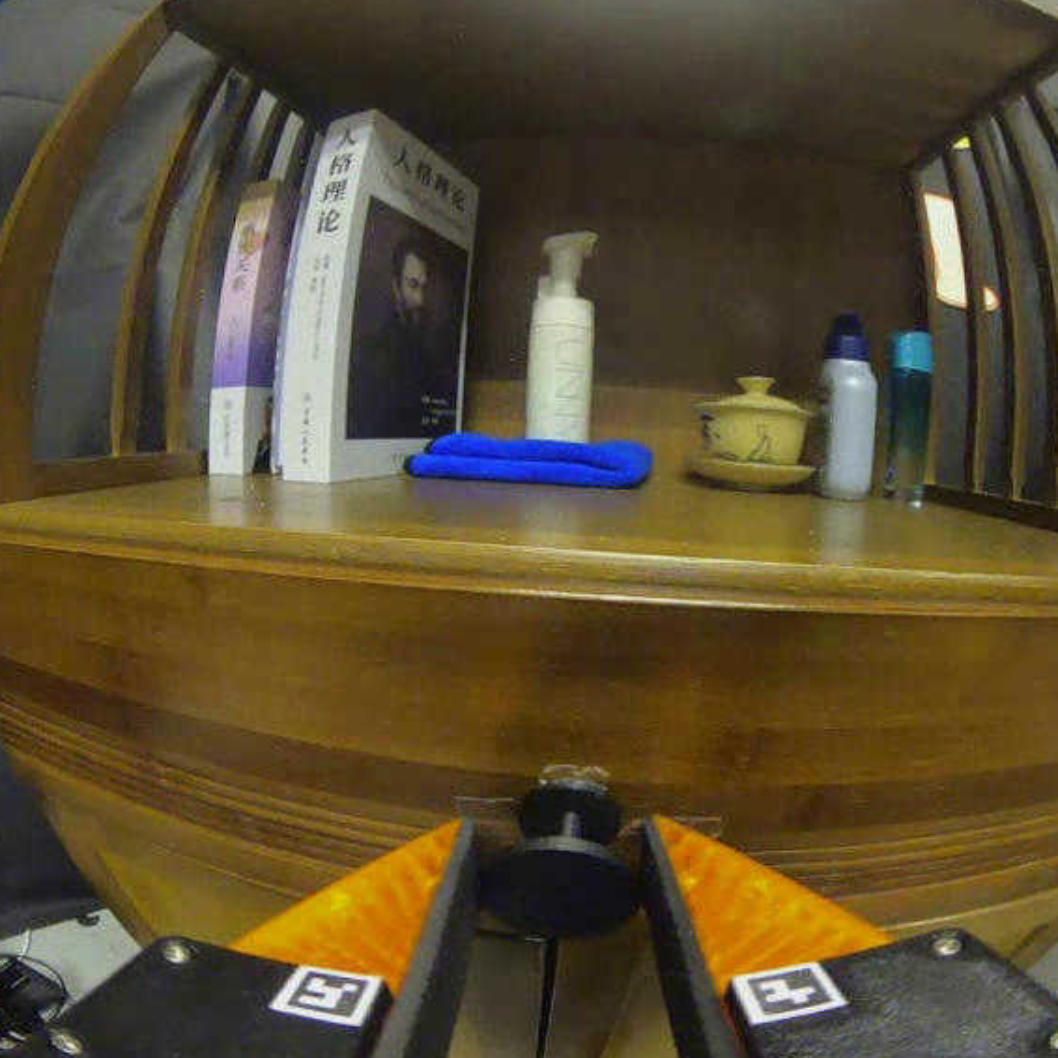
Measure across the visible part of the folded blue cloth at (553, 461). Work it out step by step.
Real span ≈ 13.8 cm
Opposite edges: (418, 455), (651, 467)
Span in pixels = √((651 - 418)² + (467 - 455)²) = 233 px
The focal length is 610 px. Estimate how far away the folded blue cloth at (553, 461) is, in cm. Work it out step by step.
Depth = focal length × real span / span in pixels = 610 × 13.8 / 233 = 36.1 cm
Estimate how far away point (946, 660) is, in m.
0.135
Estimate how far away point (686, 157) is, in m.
0.425
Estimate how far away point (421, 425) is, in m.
0.389
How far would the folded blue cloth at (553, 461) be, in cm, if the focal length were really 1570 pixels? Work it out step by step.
Depth = focal length × real span / span in pixels = 1570 × 13.8 / 233 = 93.0 cm
